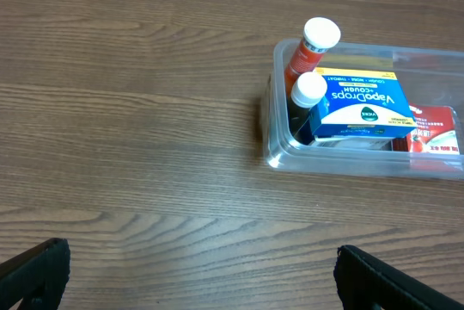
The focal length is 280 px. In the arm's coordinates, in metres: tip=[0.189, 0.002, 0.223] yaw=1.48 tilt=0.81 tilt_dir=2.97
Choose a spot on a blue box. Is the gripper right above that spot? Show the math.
Blue box: pixel (363, 108)
Spot straight below the gripper: (180, 256)
Offset right in the picture ~ 0.197 m
Offset up in the picture ~ 0.156 m
Picture right, in the arm's axes = (cos(yaw), sin(yaw)) = (cos(1.48), sin(1.48)) = (0.091, 0.996)
Picture up, in the arm's axes = (-sin(yaw), cos(yaw)) = (-0.996, 0.091)
Move = offset right * picture right + offset up * picture up = 0.197 * (0.091, 0.996) + 0.156 * (-0.996, 0.091) = (-0.137, 0.210) m
Goal = tip + move = (0.189, 0.002) + (-0.137, 0.210) = (0.052, 0.212) m
Length of the move = sqrt((-0.137)**2 + 0.210**2) = 0.251 m
Lined up (within 0.02 m)? 0.251 >= 0.02, so no
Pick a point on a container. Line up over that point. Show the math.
Container: pixel (436, 72)
Spot straight below the gripper: (180, 256)
Offset right in the picture ~ 0.302 m
Offset up in the picture ~ 0.214 m
Picture right, in the arm's axes = (cos(yaw), sin(yaw)) = (cos(1.48), sin(1.48)) = (0.091, 0.996)
Picture up, in the arm's axes = (-sin(yaw), cos(yaw)) = (-0.996, 0.091)
Move = offset right * picture right + offset up * picture up = 0.302 * (0.091, 0.996) + 0.214 * (-0.996, 0.091) = (-0.186, 0.320) m
Goal = tip + move = (0.189, 0.002) + (-0.186, 0.320) = (0.003, 0.322) m
Length of the move = sqrt((-0.186)**2 + 0.320**2) = 0.370 m
Already lined up (within 0.02 m)? 0.370 >= 0.02, so no
